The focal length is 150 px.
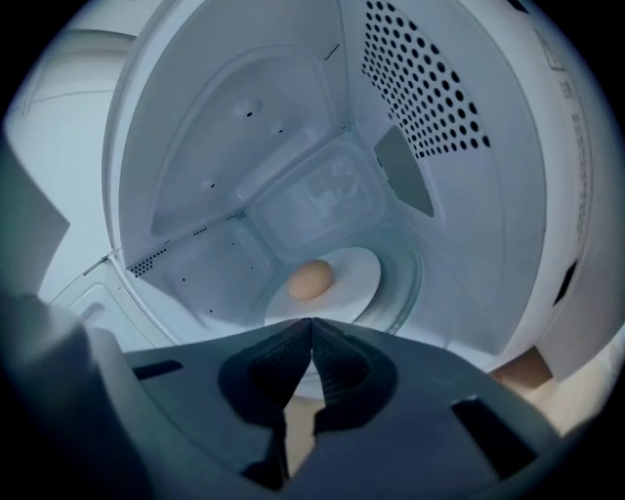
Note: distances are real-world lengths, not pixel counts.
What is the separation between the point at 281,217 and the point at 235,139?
0.620ft

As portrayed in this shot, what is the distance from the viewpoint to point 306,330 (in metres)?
0.093

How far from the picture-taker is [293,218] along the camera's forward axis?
299mm

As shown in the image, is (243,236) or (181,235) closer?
(181,235)

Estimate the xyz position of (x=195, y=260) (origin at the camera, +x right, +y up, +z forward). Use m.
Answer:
(-0.183, -0.020, 0.197)

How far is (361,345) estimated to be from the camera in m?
0.062

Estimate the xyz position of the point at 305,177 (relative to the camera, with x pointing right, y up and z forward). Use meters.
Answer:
(-0.012, 0.128, 0.253)

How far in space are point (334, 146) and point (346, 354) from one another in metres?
0.270

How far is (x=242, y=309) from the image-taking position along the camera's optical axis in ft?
0.762

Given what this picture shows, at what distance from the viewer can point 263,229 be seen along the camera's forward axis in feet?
1.062

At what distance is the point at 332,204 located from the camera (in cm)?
26.5

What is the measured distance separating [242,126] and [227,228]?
0.670 feet

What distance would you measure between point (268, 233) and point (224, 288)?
5.96 inches

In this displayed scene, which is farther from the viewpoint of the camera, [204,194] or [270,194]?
[270,194]

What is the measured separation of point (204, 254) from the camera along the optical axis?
21.5 cm

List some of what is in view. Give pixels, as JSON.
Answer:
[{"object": "turntable", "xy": [407, 284]}]

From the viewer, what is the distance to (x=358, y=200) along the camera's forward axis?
24.6 cm

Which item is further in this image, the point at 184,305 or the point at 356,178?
the point at 356,178
